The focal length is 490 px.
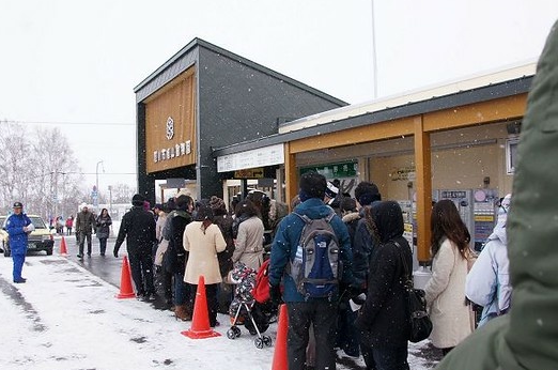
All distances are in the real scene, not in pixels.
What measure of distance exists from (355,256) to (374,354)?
4.09ft

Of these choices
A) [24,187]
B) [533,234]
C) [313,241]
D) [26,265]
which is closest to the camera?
[533,234]

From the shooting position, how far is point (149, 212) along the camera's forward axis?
996 centimetres

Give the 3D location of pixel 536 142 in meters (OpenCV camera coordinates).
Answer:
(0.34, -0.06, 0.65)

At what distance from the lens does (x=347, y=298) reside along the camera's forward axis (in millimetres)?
5323

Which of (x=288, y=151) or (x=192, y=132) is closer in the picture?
(x=288, y=151)

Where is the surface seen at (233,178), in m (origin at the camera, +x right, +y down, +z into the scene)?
(-1.58, -0.24, 17.10)

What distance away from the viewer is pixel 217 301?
8.16 metres

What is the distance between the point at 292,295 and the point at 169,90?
16383 mm

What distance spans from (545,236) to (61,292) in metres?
11.6

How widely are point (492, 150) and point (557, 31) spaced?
918 cm

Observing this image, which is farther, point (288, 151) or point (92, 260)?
point (92, 260)

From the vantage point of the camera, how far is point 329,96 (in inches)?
736

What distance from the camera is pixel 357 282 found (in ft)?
16.4

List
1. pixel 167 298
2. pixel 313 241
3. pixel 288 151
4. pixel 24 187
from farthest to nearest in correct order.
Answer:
pixel 24 187
pixel 288 151
pixel 167 298
pixel 313 241

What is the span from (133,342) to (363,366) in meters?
3.18

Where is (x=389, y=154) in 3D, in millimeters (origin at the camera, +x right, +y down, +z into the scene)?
(2610, -719, 11512)

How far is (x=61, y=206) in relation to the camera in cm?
6639

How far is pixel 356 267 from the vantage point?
5217 mm

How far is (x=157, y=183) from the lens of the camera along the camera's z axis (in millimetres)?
24161

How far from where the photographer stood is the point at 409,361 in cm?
568

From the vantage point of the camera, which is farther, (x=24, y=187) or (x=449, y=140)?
(x=24, y=187)

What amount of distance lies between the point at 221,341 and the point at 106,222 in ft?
45.4
